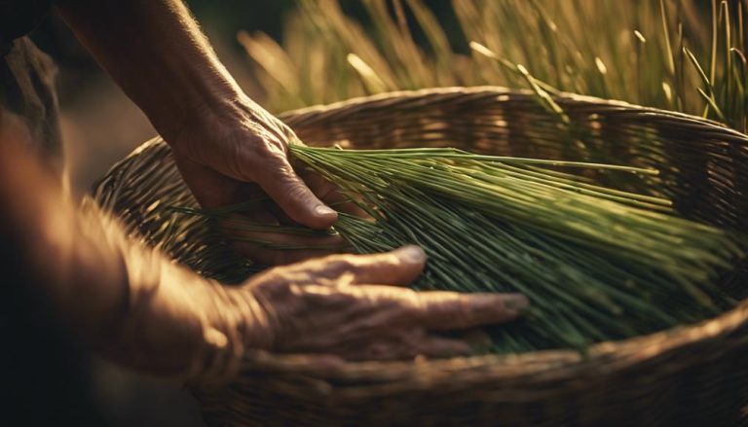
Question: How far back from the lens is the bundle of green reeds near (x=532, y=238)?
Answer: 81.9 cm

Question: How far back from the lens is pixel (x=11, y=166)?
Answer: 63.1 cm

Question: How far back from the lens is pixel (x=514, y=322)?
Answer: 78.4 cm

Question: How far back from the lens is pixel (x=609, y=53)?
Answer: 107.4 cm

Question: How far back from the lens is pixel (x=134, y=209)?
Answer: 94.5 cm

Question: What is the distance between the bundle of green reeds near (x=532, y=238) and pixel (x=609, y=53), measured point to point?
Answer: 32.5 cm

